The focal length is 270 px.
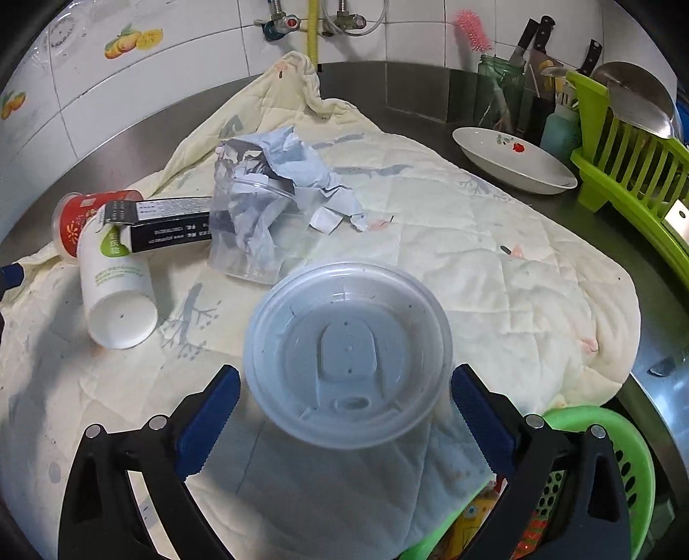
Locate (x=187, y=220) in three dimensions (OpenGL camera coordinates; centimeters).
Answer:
(-9.9, 4.6, -14.3)

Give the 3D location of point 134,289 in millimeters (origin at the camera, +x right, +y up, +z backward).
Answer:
(-125, 2, -121)

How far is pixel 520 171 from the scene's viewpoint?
0.281m

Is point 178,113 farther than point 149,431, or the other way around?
point 178,113

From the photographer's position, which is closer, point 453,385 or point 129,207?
point 453,385

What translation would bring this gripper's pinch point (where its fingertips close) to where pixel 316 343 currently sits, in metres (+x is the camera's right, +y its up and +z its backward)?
(-0.015, 0.010, -0.006)

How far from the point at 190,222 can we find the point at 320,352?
0.115m

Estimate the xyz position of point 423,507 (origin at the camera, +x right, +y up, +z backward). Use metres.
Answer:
(0.035, -0.093, -0.083)

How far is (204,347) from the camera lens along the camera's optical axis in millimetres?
138

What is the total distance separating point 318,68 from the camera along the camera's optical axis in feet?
1.192

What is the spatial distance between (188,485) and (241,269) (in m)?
0.129

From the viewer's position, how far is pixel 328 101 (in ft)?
1.120

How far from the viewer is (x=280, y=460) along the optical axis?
100 millimetres

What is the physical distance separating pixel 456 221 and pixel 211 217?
17.8 centimetres

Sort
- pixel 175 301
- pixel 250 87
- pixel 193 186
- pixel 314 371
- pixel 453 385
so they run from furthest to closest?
pixel 250 87
pixel 193 186
pixel 175 301
pixel 314 371
pixel 453 385

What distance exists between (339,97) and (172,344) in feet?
1.735

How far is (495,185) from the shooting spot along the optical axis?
0.821ft

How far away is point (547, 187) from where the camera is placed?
0.716 ft

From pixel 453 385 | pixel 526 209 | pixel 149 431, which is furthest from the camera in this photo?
pixel 526 209

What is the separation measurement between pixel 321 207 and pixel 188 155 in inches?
11.10

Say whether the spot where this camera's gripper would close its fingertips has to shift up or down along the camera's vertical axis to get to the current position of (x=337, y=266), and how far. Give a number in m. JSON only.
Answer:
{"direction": "up", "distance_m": 0.051}

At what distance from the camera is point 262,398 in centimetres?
10.2

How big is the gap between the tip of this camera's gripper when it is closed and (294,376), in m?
0.026

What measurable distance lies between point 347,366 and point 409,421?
41mm

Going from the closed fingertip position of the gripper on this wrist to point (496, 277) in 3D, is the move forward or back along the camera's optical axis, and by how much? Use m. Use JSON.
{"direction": "forward", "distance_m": 0.024}

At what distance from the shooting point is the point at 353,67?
1.299 feet

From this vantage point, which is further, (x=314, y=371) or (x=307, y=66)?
(x=307, y=66)
